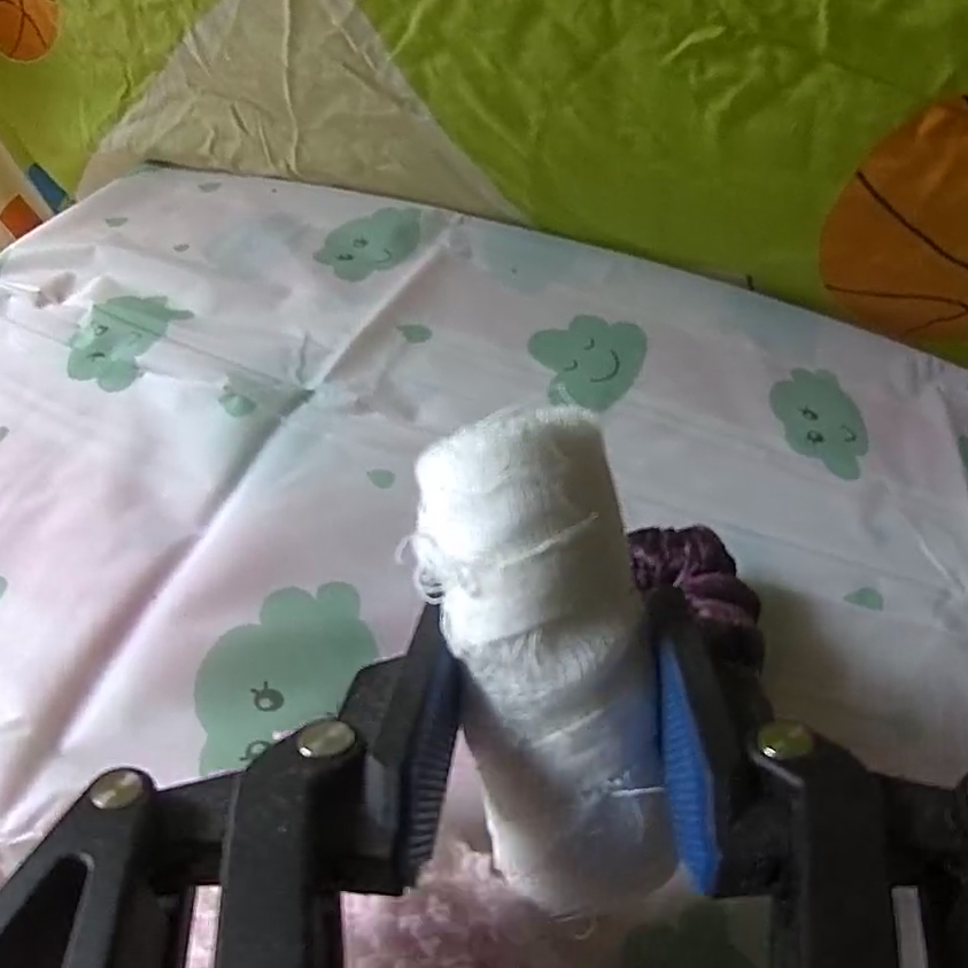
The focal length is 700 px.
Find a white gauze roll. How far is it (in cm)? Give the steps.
Location: (520, 535)
Endpoints: (467, 680), (642, 639)
Apparent span = sqrt((642 - 467)^2 + (680 - 639)^2) = 180 px
Actual span ≈ 2.7 cm
Depth = focal length * actual span / apparent span = 700 * 2.7 / 180 = 10.5 cm
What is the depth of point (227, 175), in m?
0.343
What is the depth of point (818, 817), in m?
0.065
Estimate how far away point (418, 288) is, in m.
0.289
